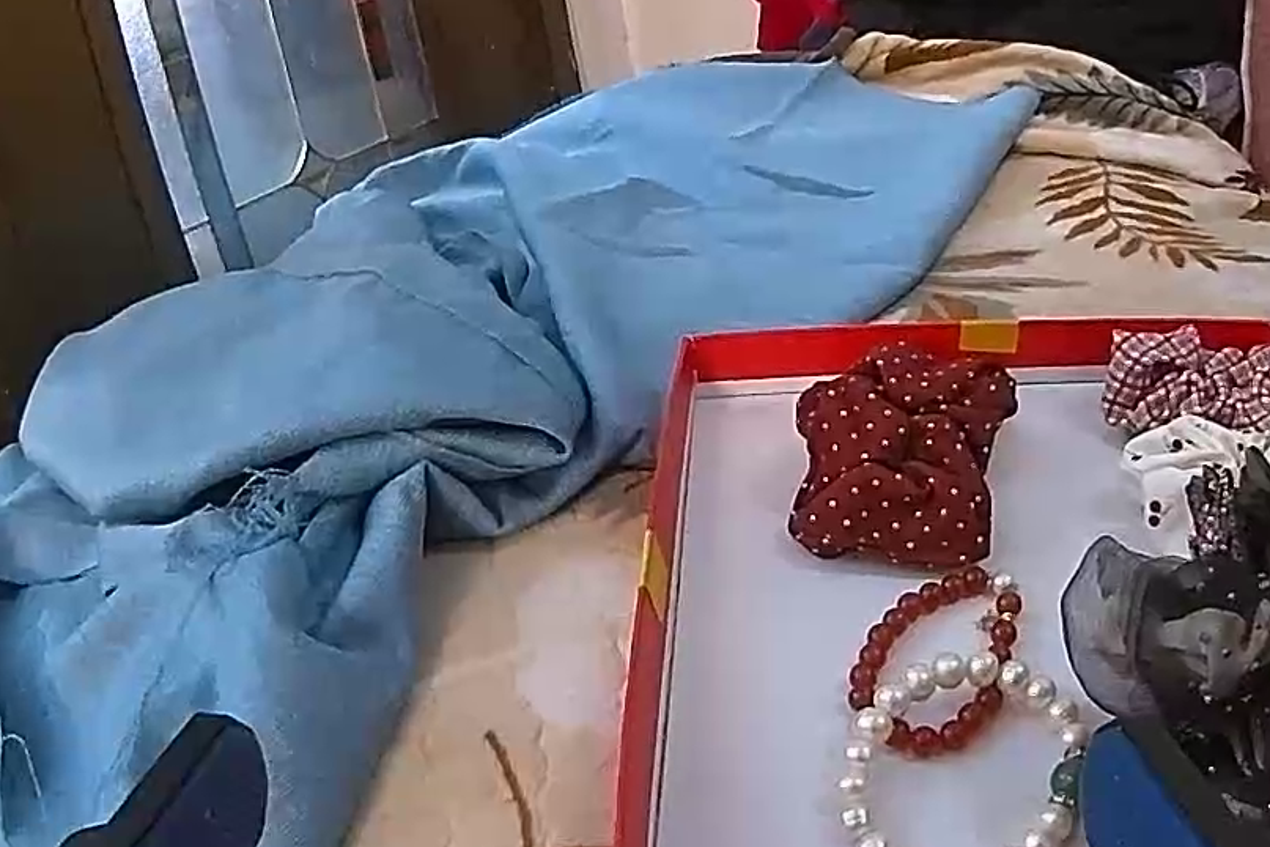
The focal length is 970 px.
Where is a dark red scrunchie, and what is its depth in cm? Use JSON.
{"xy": [905, 429], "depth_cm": 30.8}
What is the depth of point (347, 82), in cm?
99.7
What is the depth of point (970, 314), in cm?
45.3
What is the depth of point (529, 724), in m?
0.274
